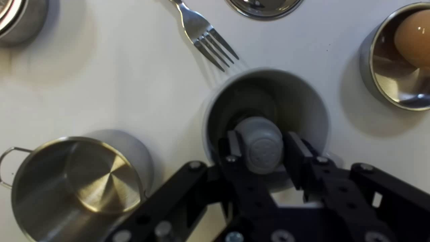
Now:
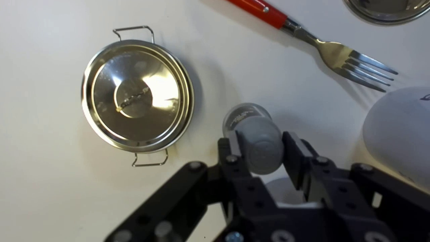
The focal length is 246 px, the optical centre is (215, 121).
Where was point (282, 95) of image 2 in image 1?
[138, 47]
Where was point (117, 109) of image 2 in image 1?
out of view
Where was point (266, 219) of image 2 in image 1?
on the gripper
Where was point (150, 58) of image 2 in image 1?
out of view
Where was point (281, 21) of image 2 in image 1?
out of view
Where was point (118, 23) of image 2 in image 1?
out of view
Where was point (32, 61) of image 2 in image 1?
out of view
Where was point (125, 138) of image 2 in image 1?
out of view
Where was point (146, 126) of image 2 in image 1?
out of view
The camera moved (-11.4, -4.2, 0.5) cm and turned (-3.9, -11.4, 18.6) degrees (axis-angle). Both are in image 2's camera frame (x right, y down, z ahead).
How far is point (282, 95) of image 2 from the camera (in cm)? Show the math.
In image 1: (138, 47)
Lens distortion: small
Without the rotation = (138, 47) rotated by (3.9, 11.4, -18.6) degrees = (166, 53)
Shift in x = 166 − 282 = -116 px
Pixels from centre = 166 − 215 = -49 px
Depth = (focal length × move right − pixels from centre × move ahead) / shift = (246 × (-11.4) − (-49) × 0.5) / (-116) = (-2804.4 − (-24.5)) / (-116) = -2779.9 / (-116) = 24.0 cm
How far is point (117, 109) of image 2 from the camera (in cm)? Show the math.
In image 1: out of view, so can't triangulate
Estimated depth ≈ 22.7 cm
